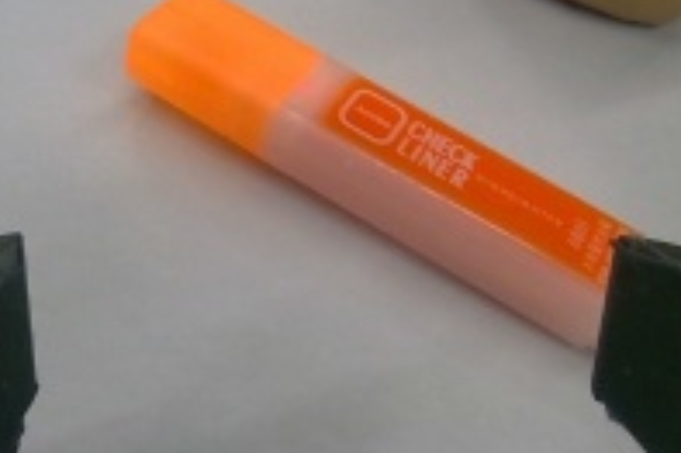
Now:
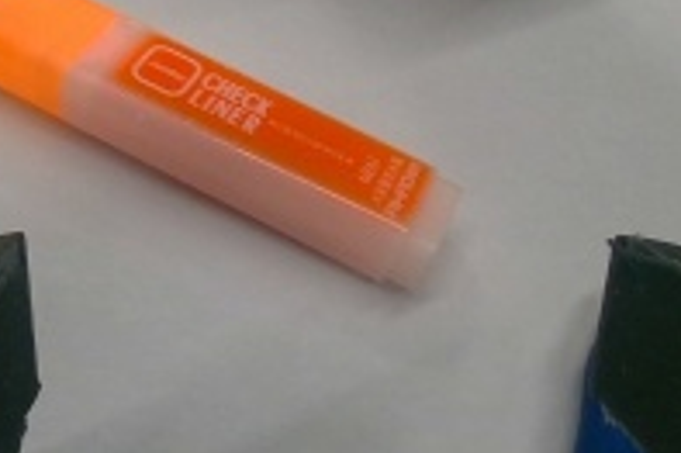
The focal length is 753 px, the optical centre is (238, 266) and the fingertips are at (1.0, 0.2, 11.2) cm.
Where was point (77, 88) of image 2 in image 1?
[282, 128]
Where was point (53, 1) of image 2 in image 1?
[256, 37]
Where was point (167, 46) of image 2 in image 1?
[372, 91]
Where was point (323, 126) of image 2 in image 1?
[530, 184]
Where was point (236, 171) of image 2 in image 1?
[442, 225]
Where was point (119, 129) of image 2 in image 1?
[323, 174]
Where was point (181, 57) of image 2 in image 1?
[386, 102]
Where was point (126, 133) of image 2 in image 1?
[331, 178]
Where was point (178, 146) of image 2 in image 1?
[385, 197]
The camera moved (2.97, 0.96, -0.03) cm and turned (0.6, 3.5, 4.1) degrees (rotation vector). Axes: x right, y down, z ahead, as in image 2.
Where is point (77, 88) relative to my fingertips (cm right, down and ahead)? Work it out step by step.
Same point in image 1: (282, 128)
Lens distortion: small
Without the rotation = (282, 128) rotated by (-0.6, -3.5, -4.1) degrees = (226, 135)
Shift in x = 226 − 77 = 149 px
Pixels from centre = 226 − 238 = -12 px
Depth = (focal length × move right − pixels from centre × move ahead) ÷ shift = (753 × 2.97 − (-12) × (-0.03)) ÷ 149 = (2236.41 − 0.36) ÷ 149 = 2236.05 ÷ 149 = 15.0 cm
Right of the camera = (x − centre x) × depth ÷ focal length = (77 − 238) × 15.0 ÷ 753 = -3.2 cm
Down from the camera = (y − centre y) × depth ÷ focal length = (88 − 266) × 15.0 ÷ 753 = -3.5 cm
From the fingertips = (right, down, depth) − fingertips = (-3.2, -3.5, 15.0) − (1.0, 0.2, 11.2) = (-4.2, -3.7, 3.8) cm
Is that point where the fingertips would close? no
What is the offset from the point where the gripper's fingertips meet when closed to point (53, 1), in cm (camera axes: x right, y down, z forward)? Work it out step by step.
Same point in image 1: (256, 37)
Lens distortion: small
Without the rotation = (256, 37) rotated by (-0.6, -3.5, -4.1) degrees = (194, 46)
Shift in x = 194 − 53 = 141 px
Pixels from centre = 194 − 238 = -44 px
Depth = (focal length × move right − pixels from centre × move ahead) ÷ shift = (753 × 2.97 − (-44) × (-0.03)) ÷ 141 = (2236.41 − 1.32) ÷ 141 = 2235.09 ÷ 141 = 15.9 cm
Right of the camera = (x − centre x) × depth ÷ focal length = (53 − 238) × 15.9 ÷ 753 = -3.9 cm
Down from the camera = (y − centre y) × depth ÷ focal length = (1 − 266) × 15.9 ÷ 753 = -5.6 cm
From the fingertips = (right, down, depth) − fingertips = (-3.9, -5.6, 15.9) − (1.0, 0.2, 11.2) = (-4.9, -5.8, 4.7) cm
Is that point where the fingertips would close? no
